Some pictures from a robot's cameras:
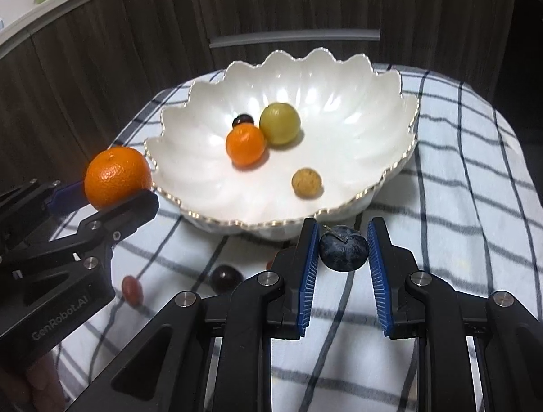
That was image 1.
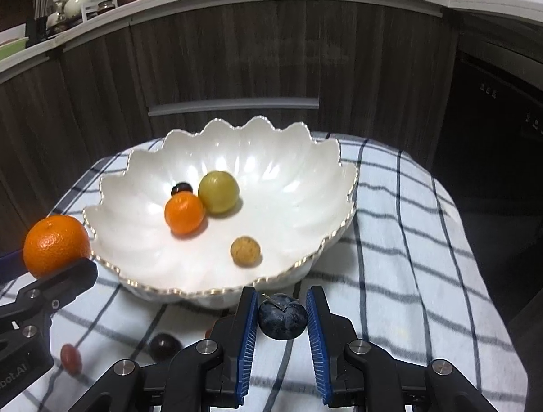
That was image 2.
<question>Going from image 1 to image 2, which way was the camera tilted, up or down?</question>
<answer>up</answer>
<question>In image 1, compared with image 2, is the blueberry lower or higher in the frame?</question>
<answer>higher</answer>
